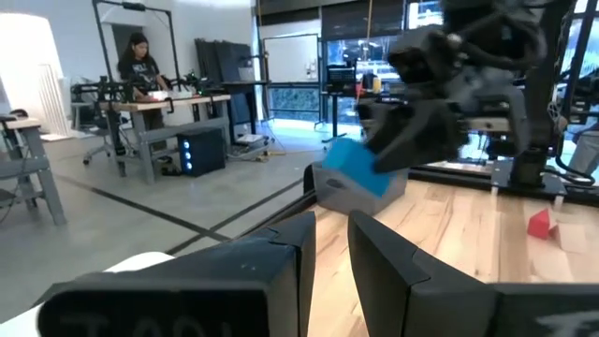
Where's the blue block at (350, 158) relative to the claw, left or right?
right

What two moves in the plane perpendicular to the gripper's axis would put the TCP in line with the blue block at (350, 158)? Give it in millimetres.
right 30; down 23

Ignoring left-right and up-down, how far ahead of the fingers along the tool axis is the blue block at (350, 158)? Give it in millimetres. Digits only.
152

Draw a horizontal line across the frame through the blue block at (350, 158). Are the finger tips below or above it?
below

